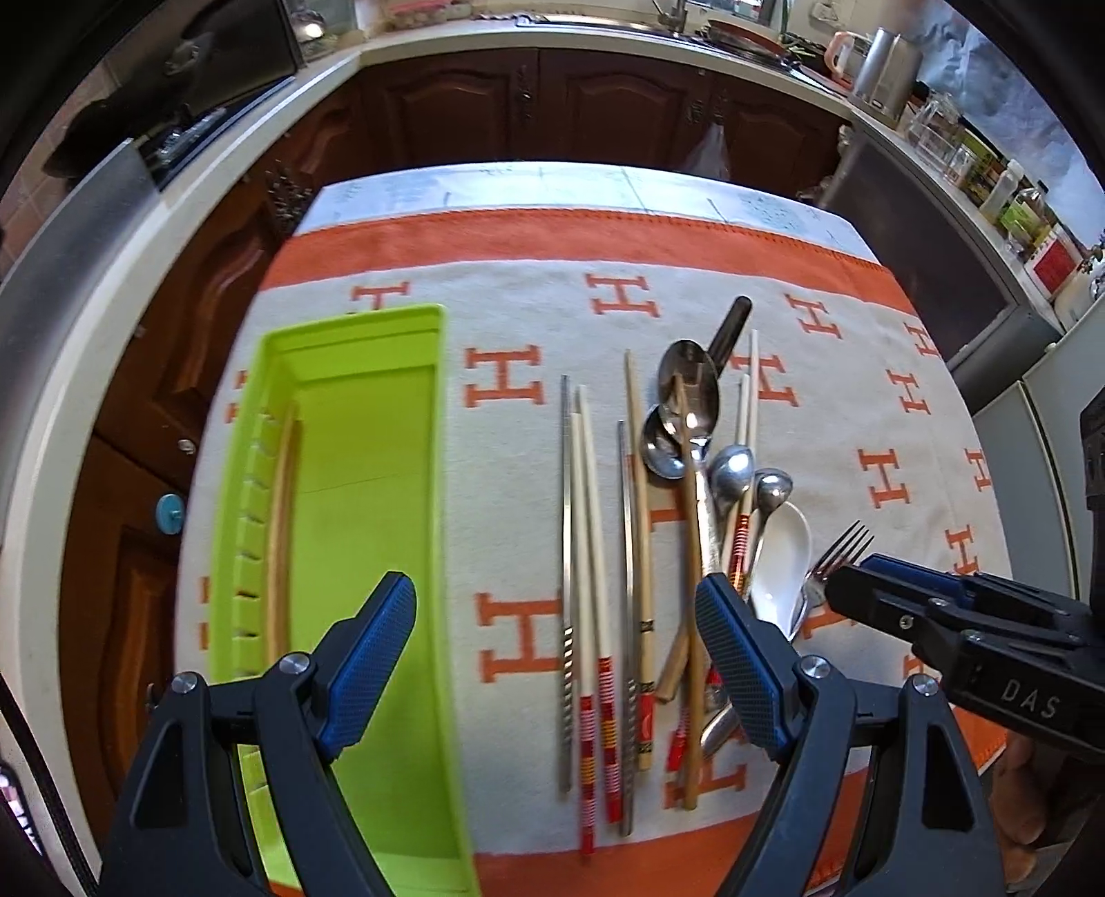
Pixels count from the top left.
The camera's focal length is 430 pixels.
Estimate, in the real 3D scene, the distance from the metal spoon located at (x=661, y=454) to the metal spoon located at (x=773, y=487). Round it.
7 cm
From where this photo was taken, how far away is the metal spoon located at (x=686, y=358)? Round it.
23 cm
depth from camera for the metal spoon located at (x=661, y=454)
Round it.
23 cm
